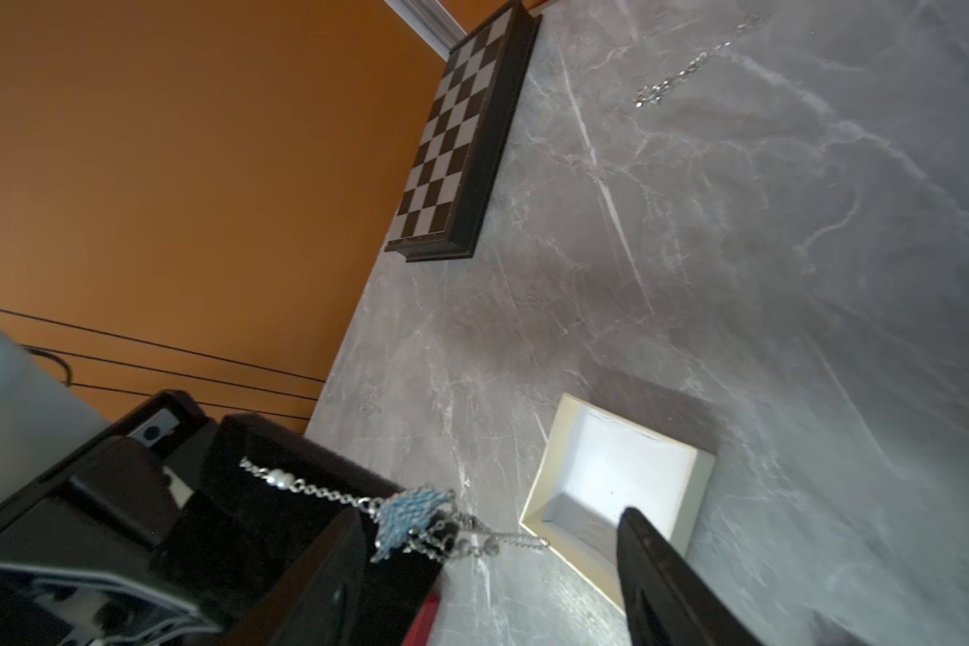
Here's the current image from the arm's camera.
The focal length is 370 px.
1. How far must the jaws travel forward to reach the level of the box at (611, 466) in inches? Use a full sentence.
The approach-axis offset between the TCP and the box at (611, 466) is 4.4 inches.
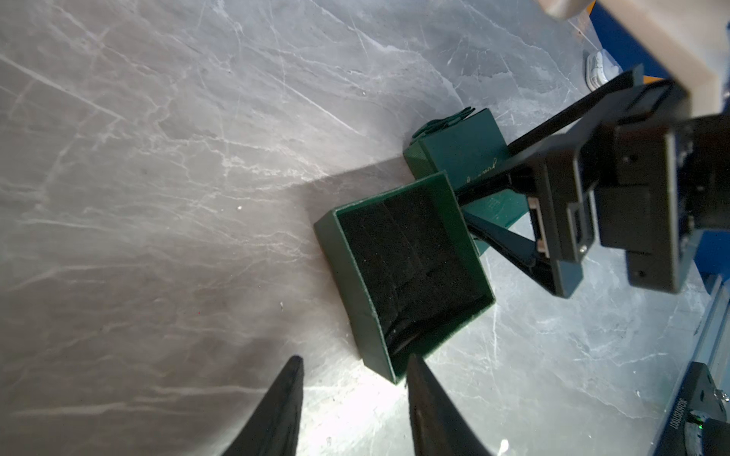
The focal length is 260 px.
2. How far must the jaws travel forward to reach the level of the box at (396, 244) in inches? Use a full sentence.
The approach-axis offset between the TCP and the box at (396, 244) is 2.7 inches.
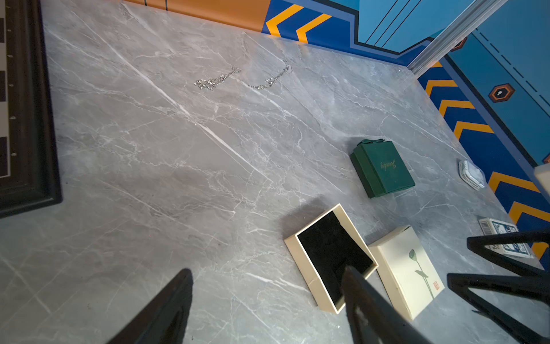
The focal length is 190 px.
3. How far must the jaws travel forward to reach the level of the green jewelry box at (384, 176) in inches? Use a full sentence.
The approach-axis offset between the TCP and the green jewelry box is 8.4 inches.
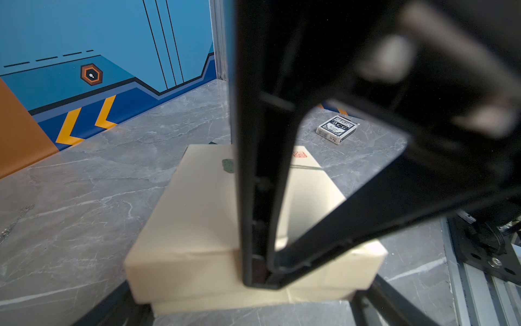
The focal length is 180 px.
4. How far must the jaws travel forward to reach the level of the box at (337, 128) in inches? Use a full sentence.
The approach-axis offset between the TCP and the box at (337, 128) is 15.4 inches.
